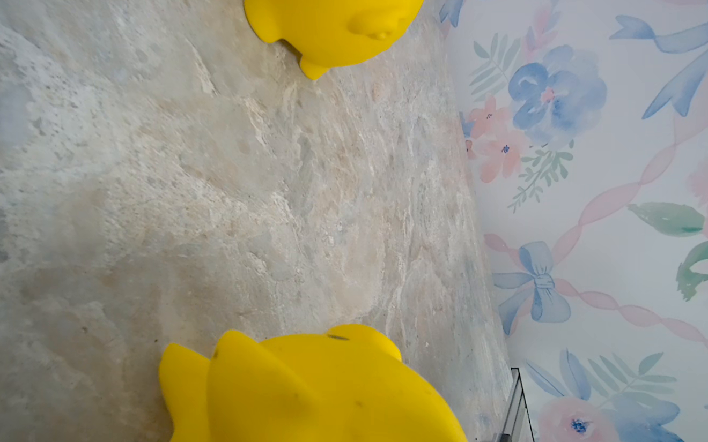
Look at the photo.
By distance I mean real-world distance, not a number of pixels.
the spot at pixel <177, 10> to the spot at pixel <189, 6> straight line: 0.9 cm
straight-line distance the spot at pixel <526, 60> to the spot at pixel <60, 80>: 72.8 cm
depth reading for the spot at pixel <703, 434>: 59.4 cm
